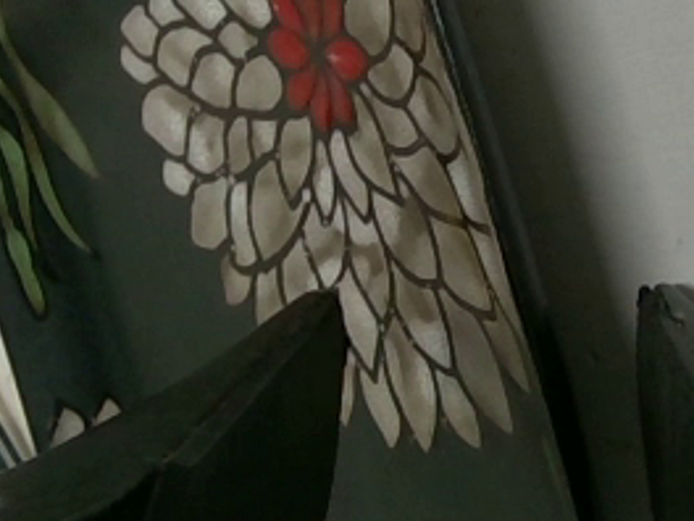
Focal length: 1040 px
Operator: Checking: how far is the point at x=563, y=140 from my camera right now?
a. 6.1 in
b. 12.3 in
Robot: a
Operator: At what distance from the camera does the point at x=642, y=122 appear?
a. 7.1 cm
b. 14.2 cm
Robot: b
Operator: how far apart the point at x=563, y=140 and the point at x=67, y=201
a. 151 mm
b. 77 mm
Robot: a
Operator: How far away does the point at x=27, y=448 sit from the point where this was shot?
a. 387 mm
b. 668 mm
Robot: a
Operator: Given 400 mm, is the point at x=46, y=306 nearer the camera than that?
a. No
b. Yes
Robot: b
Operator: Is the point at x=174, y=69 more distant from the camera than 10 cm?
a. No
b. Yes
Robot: b
